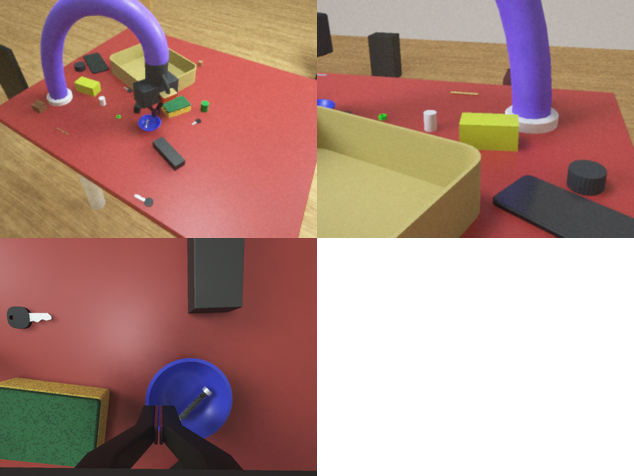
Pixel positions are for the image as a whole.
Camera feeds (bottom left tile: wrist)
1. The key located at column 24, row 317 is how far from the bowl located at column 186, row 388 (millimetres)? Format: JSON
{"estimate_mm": 163}
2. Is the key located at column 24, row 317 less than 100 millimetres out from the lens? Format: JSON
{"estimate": false}
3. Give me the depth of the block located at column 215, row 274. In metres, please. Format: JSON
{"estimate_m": 0.116}
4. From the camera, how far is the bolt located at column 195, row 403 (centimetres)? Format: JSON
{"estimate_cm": 14.0}
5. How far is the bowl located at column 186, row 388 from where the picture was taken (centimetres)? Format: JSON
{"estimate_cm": 14.8}
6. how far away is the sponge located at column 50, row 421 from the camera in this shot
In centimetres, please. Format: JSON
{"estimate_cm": 12.0}
